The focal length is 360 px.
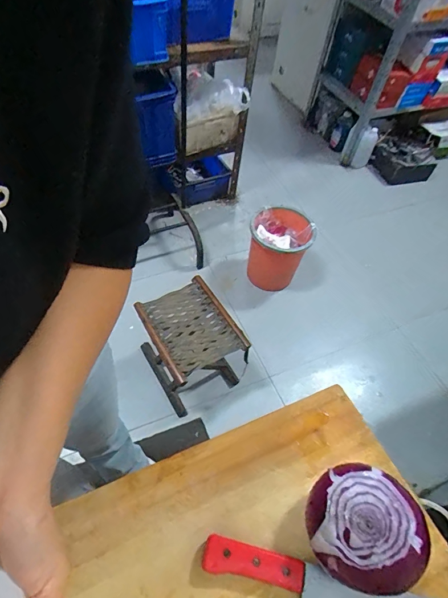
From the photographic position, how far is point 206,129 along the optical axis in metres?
1.518

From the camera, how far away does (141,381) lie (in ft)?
4.139

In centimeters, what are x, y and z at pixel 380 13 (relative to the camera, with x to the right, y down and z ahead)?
(68.9, -125.8, 165.0)

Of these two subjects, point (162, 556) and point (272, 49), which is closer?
point (162, 556)

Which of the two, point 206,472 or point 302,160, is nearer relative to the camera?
point 206,472

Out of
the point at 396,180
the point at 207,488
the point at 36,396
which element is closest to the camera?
the point at 36,396

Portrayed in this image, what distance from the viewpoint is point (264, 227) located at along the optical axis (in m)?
1.447

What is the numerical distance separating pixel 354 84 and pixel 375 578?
2091 mm

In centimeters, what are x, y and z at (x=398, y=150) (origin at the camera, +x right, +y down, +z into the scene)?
(97.9, -83.5, 208.9)

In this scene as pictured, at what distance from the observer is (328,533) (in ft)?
1.117

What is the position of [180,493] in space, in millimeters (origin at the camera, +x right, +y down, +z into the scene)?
(-49, 220, 404)

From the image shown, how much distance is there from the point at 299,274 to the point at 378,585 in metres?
1.526

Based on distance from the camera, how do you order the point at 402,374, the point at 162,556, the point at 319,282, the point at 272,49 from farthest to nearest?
the point at 272,49, the point at 319,282, the point at 402,374, the point at 162,556

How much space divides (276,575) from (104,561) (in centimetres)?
17.3

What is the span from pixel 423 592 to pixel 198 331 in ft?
2.671

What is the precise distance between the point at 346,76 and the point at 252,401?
5.669 feet

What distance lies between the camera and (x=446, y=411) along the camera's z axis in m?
1.317

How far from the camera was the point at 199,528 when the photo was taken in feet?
1.262

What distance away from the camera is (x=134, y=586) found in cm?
35.1

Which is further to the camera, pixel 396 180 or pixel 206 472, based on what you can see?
pixel 396 180

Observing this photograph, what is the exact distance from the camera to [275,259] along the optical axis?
4.938ft

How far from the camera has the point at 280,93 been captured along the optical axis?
246.0 cm

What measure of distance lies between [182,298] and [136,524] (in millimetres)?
812
